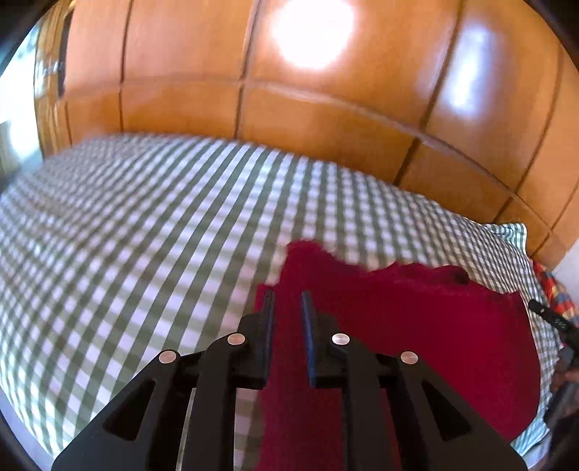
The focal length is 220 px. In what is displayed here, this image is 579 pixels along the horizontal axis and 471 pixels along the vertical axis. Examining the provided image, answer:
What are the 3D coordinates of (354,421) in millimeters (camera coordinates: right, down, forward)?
(17, 48, 43)

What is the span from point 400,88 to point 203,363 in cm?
52.3

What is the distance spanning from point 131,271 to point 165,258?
0.044 meters

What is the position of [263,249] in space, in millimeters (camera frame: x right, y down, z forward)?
(-30, 9, 259)

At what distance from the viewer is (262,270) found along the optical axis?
238mm

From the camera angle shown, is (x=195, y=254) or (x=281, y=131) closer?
(x=195, y=254)

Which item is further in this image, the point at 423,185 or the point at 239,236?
the point at 423,185

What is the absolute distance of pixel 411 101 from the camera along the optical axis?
353 millimetres

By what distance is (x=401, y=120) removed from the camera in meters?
0.388

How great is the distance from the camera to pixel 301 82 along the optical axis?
1.242ft

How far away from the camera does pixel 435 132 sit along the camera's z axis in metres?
0.382

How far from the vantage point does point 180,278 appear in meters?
0.208

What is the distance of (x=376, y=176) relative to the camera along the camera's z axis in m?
0.493

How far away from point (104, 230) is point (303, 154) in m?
0.430

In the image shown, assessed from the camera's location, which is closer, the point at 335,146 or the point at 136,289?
the point at 136,289

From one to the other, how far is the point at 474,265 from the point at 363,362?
416 millimetres

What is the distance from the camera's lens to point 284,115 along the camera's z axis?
1.428 ft
